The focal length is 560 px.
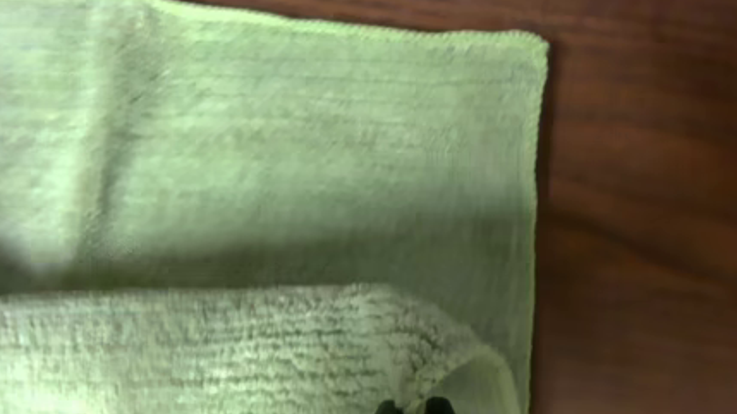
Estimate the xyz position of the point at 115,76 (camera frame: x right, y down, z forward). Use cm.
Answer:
(-8.9, -4.6, 20.7)

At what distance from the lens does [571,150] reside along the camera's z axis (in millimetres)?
182

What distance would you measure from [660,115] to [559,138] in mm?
34

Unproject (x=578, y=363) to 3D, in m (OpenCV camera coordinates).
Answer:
(0.066, 0.049, 0.168)

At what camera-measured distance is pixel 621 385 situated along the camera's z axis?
0.165 metres

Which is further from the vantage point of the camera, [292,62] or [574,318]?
[292,62]

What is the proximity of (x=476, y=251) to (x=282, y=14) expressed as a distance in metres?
0.111

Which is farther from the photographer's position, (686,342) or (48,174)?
(48,174)

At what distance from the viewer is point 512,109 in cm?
18.8

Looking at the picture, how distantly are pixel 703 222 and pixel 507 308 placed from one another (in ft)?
0.226

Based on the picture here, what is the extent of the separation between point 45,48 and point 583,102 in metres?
0.195

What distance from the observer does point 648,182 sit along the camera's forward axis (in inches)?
6.94

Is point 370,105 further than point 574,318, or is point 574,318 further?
point 370,105

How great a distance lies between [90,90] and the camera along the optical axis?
20.7 cm

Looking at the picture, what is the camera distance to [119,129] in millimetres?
202

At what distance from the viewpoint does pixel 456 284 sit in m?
0.178

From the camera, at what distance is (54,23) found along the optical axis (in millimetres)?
219

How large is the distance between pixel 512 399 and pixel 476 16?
0.130 m

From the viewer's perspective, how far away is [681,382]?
16.2 centimetres

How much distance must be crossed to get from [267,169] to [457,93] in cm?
7.0

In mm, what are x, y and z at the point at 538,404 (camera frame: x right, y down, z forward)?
(53, 62, 167)
